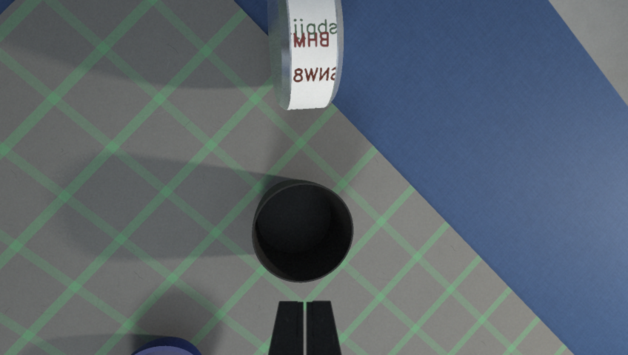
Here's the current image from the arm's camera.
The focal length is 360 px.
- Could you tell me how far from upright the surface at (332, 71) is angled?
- approximately 55 degrees
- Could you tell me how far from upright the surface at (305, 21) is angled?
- approximately 88 degrees
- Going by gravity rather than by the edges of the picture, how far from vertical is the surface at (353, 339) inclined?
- approximately 90 degrees
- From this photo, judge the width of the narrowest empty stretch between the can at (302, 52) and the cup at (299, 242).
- approximately 1.9 inches
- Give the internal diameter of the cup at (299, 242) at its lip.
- approximately 2.6 inches
